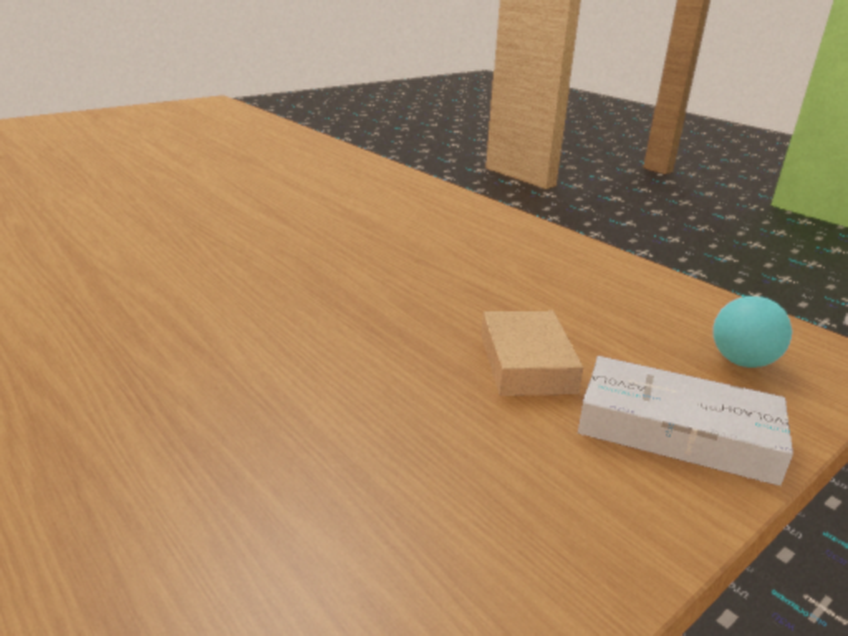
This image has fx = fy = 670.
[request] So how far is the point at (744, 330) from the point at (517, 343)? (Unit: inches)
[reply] 7 inches
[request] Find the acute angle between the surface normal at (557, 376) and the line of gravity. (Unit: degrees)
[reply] 89°
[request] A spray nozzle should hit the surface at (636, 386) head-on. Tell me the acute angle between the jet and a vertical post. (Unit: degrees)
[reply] 0°
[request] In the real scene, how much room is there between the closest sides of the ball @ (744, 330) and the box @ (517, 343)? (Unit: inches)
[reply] 5 inches
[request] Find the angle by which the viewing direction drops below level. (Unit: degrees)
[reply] 29°
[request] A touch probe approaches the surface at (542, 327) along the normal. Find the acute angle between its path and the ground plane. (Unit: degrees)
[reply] 90°
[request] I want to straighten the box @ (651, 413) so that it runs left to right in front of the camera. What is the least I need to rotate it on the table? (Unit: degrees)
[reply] 22°
